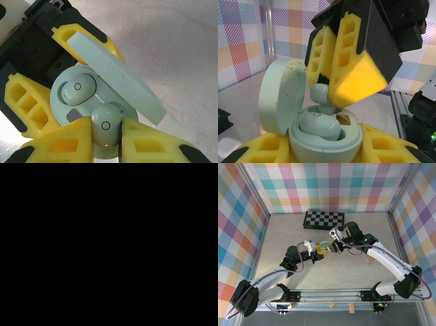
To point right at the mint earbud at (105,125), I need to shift 0 centimeters left and 1 centimeter up.
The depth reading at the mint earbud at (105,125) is 8 centimeters.
